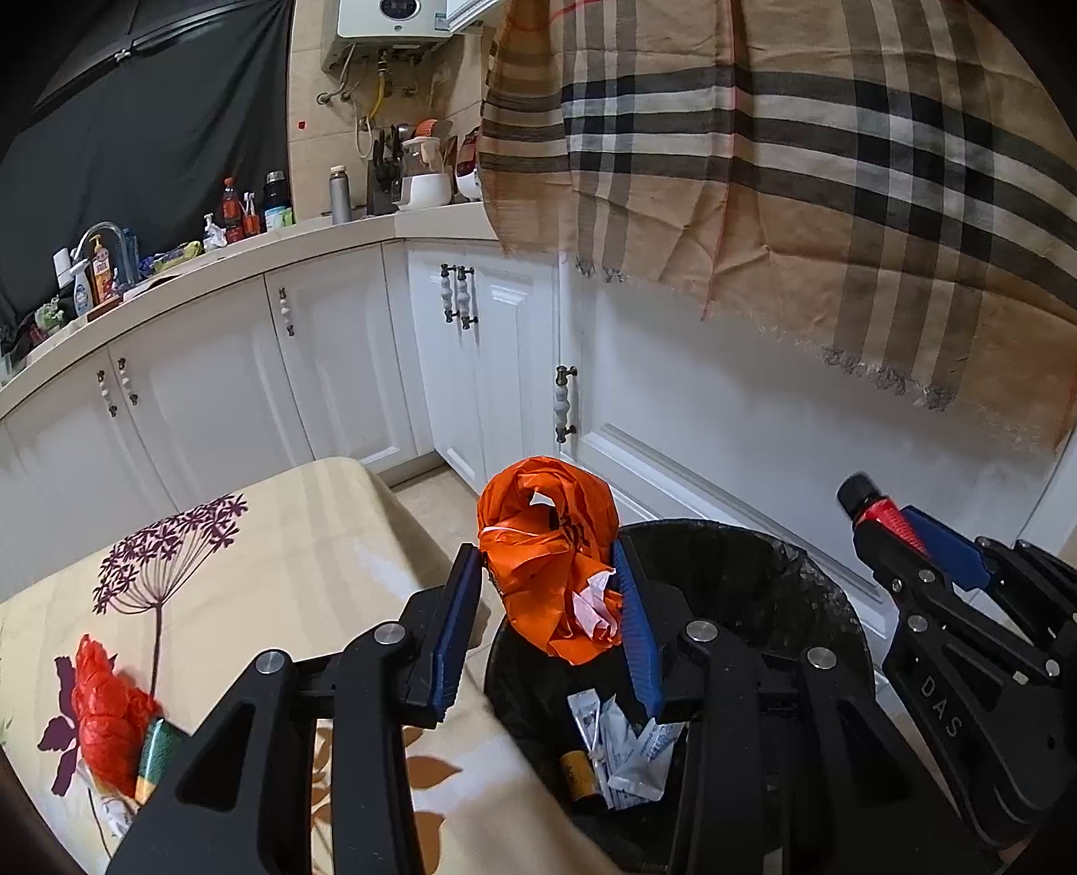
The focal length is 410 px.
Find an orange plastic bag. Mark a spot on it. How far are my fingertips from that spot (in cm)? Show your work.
Where the fingertips would meet: pixel (543, 559), depth ≈ 13.1 cm
Orange plastic bag: pixel (547, 557), depth ≈ 10.8 cm
Forward = object depth − fingertip depth = 10.8 − 13.1 = -2.3 cm
Right of the fingertips ≈ 0.1 cm
Down from the fingertips ≈ -0.6 cm
Distance = √(forward² + right² + down²) = √((-2.3)² + 0.1² + (-0.6)²) = 2.4 cm
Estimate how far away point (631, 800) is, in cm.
21.9
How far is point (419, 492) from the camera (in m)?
1.228
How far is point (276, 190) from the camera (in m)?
1.014
